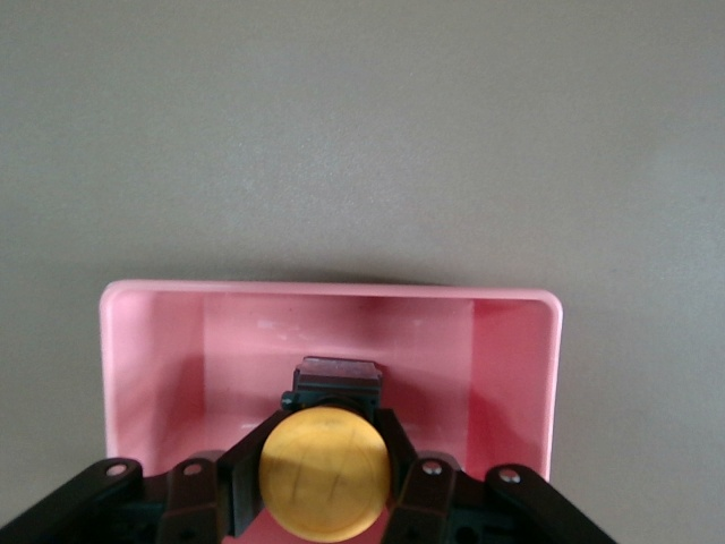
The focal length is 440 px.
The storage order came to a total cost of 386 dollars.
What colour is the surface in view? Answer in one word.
Grey
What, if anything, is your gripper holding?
You are holding a round yellow object.
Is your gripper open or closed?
It looks closed around a round object.
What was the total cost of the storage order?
The storage order cost 386 dollars in total.
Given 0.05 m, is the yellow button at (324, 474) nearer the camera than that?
no
